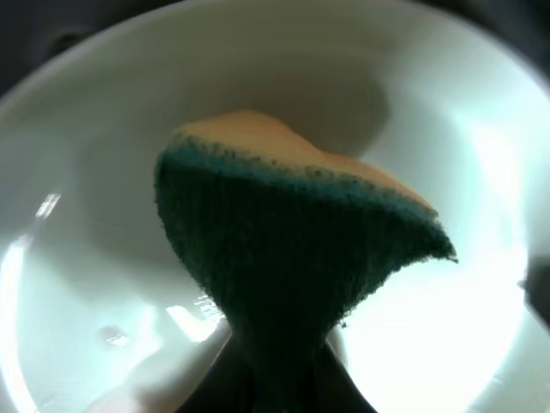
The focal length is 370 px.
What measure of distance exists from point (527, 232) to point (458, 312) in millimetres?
35

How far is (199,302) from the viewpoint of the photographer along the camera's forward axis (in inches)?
4.23

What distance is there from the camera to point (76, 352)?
0.346 ft

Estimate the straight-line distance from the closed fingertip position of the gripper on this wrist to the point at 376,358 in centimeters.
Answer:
5.0

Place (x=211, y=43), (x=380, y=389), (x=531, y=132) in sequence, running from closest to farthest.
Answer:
(x=211, y=43) < (x=531, y=132) < (x=380, y=389)

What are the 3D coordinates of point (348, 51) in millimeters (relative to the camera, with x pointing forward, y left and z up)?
(94, -19, 39)

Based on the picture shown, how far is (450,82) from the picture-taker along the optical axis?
0.329 ft

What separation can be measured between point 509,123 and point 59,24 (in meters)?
0.119

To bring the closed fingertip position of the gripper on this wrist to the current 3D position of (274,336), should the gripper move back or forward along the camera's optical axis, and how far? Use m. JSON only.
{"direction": "back", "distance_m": 0.026}

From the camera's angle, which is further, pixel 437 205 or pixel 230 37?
pixel 437 205

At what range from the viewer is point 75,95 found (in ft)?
0.280

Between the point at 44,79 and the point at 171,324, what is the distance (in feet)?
0.233

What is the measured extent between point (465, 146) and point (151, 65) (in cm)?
8.9

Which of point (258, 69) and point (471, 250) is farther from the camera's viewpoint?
point (471, 250)

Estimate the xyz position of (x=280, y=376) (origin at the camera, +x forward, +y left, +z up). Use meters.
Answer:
(0.069, -0.001, -0.032)

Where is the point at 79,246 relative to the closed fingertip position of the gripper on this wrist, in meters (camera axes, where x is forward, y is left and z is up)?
(0.003, 0.051, 0.023)

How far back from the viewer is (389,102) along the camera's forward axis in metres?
0.100

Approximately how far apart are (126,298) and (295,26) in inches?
3.33

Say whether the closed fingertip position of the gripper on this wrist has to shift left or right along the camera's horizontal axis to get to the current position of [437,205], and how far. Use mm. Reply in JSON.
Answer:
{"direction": "right", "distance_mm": 50}

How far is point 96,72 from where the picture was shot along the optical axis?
0.277 ft

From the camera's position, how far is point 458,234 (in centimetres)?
11.7

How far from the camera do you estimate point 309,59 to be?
93 millimetres

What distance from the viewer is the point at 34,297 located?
99 millimetres

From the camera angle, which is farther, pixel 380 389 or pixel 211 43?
pixel 380 389

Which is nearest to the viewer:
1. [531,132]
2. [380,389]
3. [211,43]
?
[211,43]

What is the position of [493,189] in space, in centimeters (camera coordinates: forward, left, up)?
(11.5, -6.8, 0.5)

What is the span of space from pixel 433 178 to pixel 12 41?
4.35 inches
